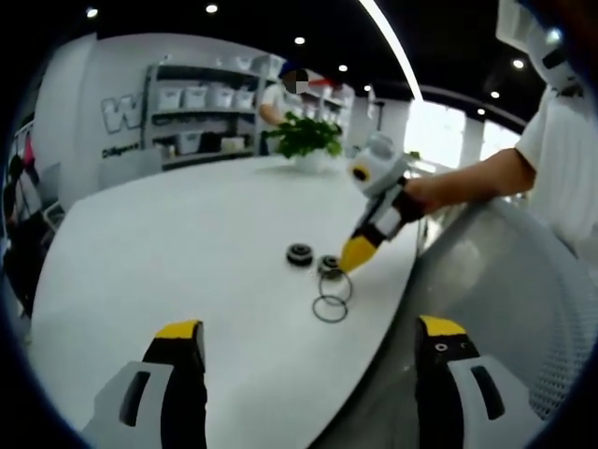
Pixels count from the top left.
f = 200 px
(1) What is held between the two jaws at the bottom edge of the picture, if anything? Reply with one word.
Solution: Nothing
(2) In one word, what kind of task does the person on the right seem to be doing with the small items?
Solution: Manipulation
(3) From the camera's point of view, which is nearer: the spot at [381, 82] or the potted plant at [305, 139]?
Solution: Measured from the camera, the closer of the spot at [381, 82] and the potted plant at [305, 139] is the potted plant at [305, 139].
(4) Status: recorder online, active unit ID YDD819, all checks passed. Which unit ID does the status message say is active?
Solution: The active unit ID is YDD819.
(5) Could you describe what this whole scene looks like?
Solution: A large white table with a curved edge fills much of a bright room, with a few small round dark parts and thin rings lying on it. A person on the right reaches over the table with a yellow-tipped gripper device, while another person stands in the background near a leafy green plant. Shelves of pale bins line the back wall under a dark ceiling with bright lights.
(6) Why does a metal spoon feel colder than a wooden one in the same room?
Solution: Metal conducts heat away from your hand faster than wood does, so it feels colder even at the same temperature.
